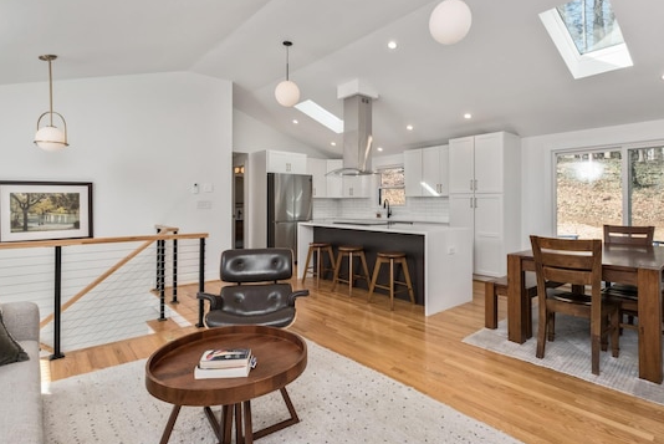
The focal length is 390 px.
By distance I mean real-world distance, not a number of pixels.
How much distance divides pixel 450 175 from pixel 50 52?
17.2 feet

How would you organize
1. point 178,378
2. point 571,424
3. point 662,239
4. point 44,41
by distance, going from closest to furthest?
point 178,378, point 571,424, point 44,41, point 662,239

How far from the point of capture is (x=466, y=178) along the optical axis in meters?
5.87

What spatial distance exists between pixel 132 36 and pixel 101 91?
1.74m

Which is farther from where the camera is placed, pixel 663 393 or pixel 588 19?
pixel 588 19

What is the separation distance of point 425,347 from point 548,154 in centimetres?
383

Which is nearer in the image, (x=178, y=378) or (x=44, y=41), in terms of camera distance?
(x=178, y=378)

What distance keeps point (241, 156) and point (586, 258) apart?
6284 millimetres

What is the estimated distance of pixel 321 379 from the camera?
2670 millimetres

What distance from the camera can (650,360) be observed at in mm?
2499

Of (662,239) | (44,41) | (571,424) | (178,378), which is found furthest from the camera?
(662,239)

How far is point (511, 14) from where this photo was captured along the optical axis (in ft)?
11.5

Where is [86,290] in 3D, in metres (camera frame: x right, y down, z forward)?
(-2.66, 0.74, 4.32)

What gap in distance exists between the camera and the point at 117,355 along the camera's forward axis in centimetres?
320

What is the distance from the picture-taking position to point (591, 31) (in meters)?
3.84

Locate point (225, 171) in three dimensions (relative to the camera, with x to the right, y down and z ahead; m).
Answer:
(-1.65, -0.80, 6.06)

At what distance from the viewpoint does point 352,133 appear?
5427mm

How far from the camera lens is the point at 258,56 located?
5004mm

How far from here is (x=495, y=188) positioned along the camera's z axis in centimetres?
549

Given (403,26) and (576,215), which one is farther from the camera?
(576,215)

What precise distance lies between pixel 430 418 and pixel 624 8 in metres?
3.62

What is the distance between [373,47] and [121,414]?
4246mm

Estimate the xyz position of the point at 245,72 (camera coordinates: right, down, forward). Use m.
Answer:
(-1.26, -2.19, 5.63)
